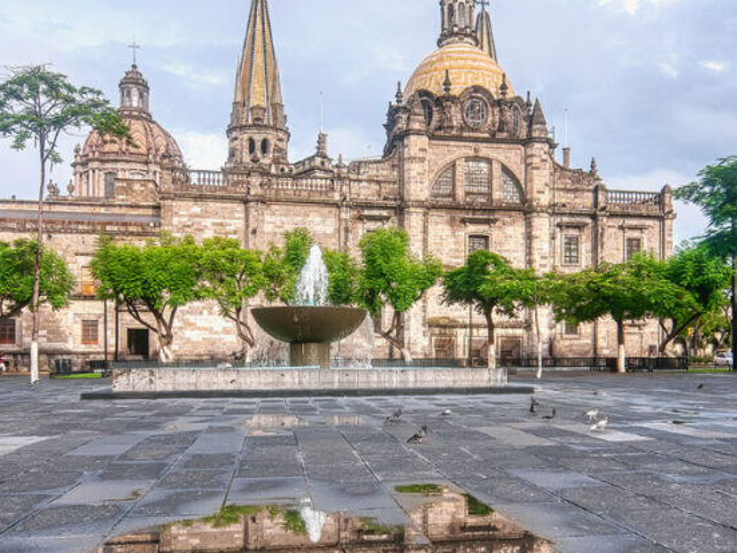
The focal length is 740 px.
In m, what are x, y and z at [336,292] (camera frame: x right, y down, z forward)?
(-1.50, 0.75, 35.40)

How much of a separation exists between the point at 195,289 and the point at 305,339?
15209mm

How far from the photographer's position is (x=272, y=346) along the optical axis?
34265 millimetres

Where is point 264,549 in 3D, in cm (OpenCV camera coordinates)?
(-61, 162, 446)

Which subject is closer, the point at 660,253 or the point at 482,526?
the point at 482,526

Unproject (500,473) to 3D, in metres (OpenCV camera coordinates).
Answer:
(1.28, 1.89, 7.06)

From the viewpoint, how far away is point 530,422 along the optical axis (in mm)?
11644

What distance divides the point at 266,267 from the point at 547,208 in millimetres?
19255

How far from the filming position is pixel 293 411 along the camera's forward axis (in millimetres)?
13574

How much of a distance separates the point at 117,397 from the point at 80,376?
54.1 feet

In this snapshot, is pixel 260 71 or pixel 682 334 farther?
pixel 260 71

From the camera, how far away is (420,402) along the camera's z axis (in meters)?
16.0

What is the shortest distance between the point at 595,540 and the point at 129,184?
1923 inches

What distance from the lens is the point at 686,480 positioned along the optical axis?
260 inches

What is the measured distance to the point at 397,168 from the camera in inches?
1774

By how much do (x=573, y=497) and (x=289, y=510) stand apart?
2284 millimetres

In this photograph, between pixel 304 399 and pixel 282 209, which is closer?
pixel 304 399

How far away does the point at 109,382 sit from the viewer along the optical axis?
26.3 meters

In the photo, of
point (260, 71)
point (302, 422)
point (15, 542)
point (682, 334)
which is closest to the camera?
point (15, 542)

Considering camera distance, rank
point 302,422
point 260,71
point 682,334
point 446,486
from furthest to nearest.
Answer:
point 260,71
point 682,334
point 302,422
point 446,486

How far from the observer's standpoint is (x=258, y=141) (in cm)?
6206

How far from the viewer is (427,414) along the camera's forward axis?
12952mm

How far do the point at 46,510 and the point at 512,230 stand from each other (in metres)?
41.2
